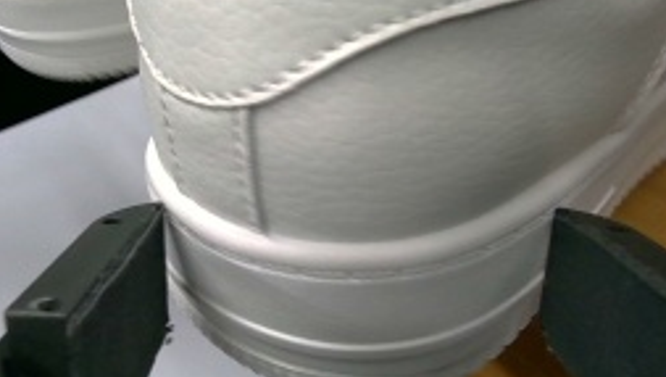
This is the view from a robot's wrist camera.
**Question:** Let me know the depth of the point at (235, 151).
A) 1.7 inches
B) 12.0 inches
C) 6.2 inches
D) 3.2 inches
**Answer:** D

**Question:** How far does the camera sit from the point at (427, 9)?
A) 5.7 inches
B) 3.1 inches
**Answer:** B

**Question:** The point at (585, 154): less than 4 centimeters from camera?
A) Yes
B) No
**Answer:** B

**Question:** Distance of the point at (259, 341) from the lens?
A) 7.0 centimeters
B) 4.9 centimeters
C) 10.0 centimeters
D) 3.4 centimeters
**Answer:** C

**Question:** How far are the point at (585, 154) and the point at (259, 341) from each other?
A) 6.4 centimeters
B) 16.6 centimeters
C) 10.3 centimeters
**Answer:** A

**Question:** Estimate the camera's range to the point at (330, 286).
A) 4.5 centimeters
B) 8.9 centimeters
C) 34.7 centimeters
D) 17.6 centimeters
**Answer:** B

